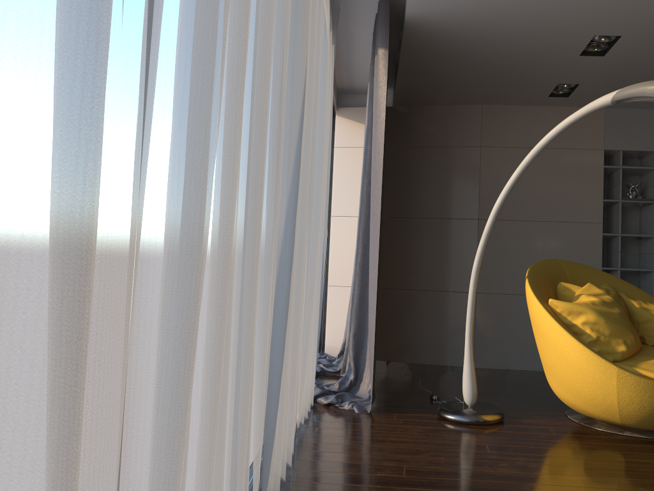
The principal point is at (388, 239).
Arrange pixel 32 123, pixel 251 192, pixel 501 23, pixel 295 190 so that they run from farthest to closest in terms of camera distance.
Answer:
1. pixel 501 23
2. pixel 295 190
3. pixel 251 192
4. pixel 32 123

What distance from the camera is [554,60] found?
4230 millimetres

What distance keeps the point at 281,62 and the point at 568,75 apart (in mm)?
3501

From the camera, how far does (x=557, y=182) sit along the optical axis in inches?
209

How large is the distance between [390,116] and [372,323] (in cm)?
272

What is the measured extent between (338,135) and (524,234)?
6.80ft

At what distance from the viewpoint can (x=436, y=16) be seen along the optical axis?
11.8 feet

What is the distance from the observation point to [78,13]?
1.63 ft

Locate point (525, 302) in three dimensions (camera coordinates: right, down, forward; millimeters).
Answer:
(1283, 581, 5260)

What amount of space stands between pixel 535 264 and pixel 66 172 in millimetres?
3497

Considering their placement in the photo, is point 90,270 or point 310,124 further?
point 310,124

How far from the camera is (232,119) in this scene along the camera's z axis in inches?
42.8

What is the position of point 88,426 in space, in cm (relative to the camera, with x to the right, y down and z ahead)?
(-33, 20, 62)

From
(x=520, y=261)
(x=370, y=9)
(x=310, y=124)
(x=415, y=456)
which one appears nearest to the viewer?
(x=310, y=124)

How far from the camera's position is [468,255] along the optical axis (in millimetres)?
5324

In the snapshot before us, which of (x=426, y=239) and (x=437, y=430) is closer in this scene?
(x=437, y=430)

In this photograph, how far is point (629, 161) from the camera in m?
5.65

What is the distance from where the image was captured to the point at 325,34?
313cm

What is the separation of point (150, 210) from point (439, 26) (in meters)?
3.30

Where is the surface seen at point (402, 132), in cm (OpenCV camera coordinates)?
(14, -106, 554)

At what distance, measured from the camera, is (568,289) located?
3.66 m

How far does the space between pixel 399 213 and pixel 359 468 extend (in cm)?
329
